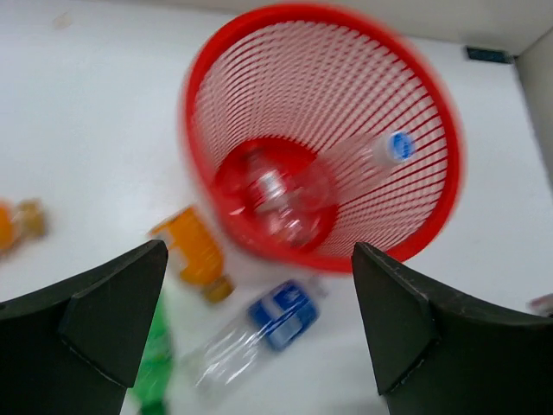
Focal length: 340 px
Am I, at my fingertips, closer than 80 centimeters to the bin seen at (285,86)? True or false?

True.

